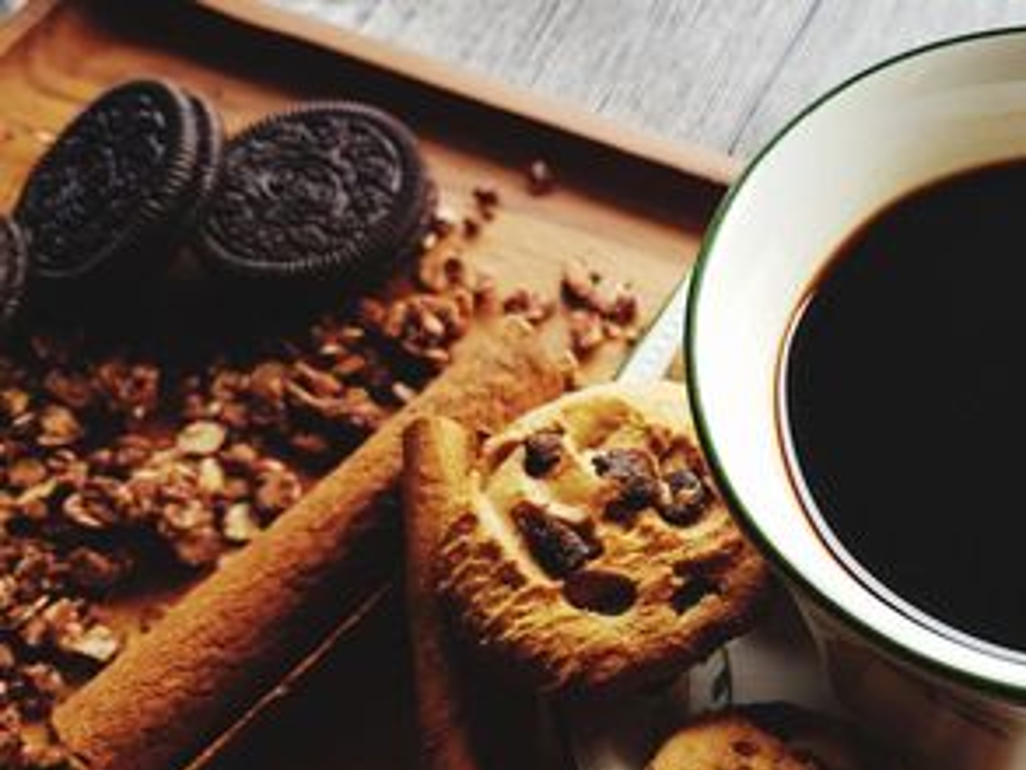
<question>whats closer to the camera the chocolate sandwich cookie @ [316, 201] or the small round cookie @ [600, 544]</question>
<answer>small round cookie</answer>
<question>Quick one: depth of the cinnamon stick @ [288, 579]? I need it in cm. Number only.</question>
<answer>36.3</answer>
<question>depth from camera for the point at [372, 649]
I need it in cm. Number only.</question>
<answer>36.9</answer>
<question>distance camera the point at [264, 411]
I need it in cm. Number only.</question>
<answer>39.3</answer>
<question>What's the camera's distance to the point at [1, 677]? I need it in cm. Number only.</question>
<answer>37.7</answer>
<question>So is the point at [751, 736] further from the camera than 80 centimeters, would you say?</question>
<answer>No.</answer>
